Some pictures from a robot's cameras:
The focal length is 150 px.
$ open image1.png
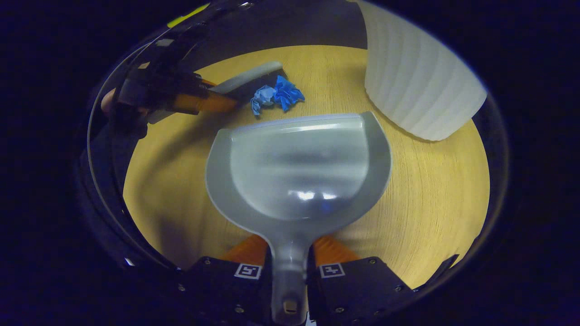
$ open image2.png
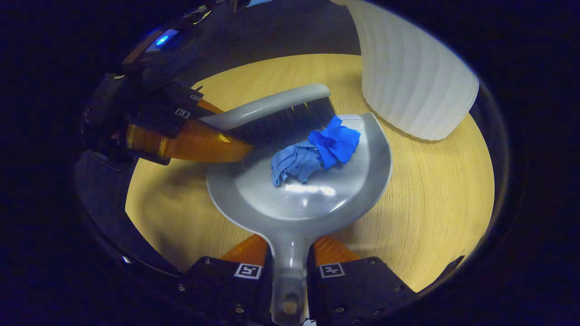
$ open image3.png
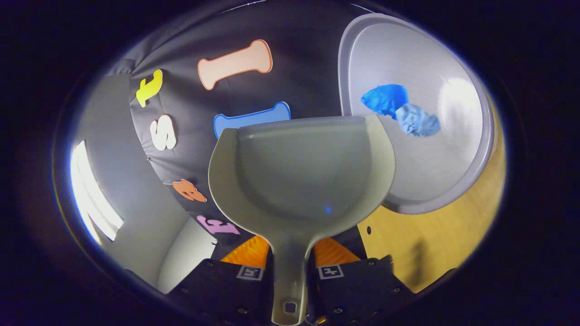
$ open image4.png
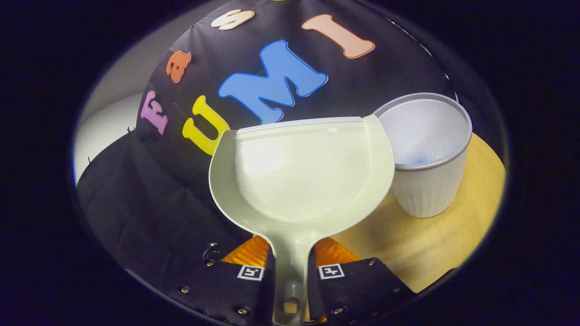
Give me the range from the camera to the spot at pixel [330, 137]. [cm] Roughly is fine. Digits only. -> 16
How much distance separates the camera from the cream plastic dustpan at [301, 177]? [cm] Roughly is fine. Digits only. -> 16
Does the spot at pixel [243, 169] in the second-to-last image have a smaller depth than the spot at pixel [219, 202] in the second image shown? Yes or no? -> no
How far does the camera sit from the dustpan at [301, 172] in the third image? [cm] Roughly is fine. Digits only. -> 16
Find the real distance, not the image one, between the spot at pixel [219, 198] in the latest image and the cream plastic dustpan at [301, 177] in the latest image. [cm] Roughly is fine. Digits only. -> 9
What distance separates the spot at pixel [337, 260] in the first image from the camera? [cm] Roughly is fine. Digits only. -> 8
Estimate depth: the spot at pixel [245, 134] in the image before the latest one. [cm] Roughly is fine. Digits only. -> 19
